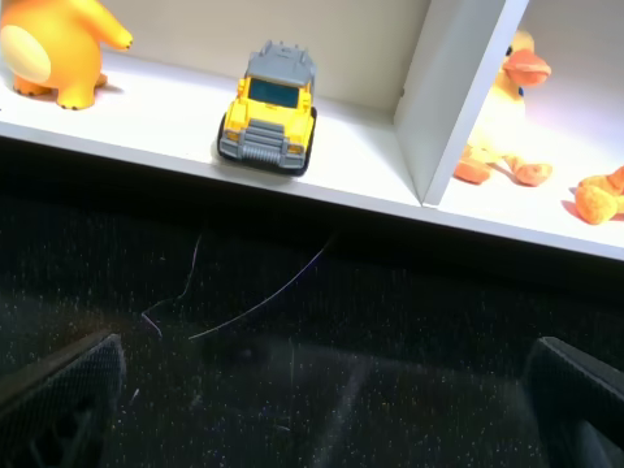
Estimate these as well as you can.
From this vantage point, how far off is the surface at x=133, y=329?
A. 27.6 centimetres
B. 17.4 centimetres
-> A.
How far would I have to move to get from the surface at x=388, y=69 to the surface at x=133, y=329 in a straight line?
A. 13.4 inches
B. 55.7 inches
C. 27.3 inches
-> A.
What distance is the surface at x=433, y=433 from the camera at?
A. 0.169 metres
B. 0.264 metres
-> B.
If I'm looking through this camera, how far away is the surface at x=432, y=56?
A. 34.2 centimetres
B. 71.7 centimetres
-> A.
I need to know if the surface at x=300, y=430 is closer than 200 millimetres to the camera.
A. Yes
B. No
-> B.
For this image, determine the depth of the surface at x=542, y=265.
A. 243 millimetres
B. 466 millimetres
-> B.
